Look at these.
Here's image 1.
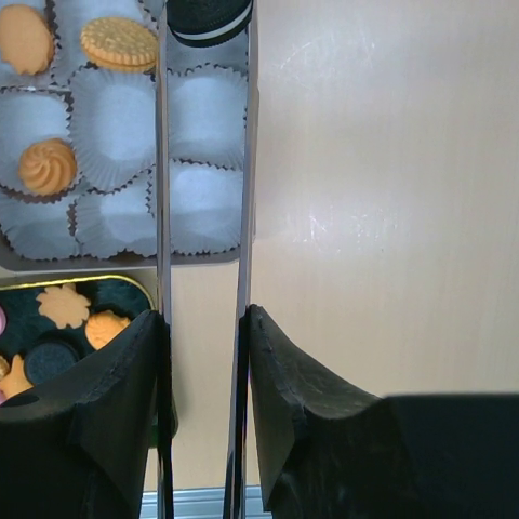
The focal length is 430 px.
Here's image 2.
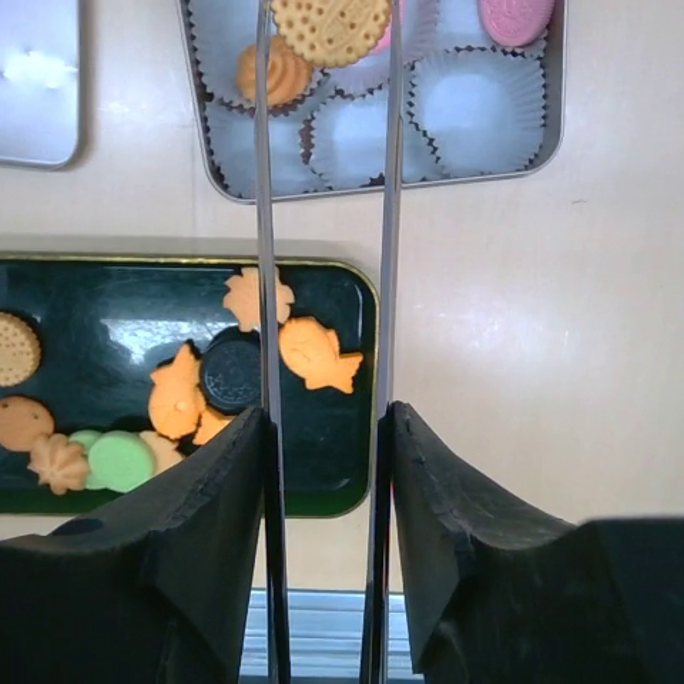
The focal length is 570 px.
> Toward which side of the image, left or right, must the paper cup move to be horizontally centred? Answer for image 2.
left
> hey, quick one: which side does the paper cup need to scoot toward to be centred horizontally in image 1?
right
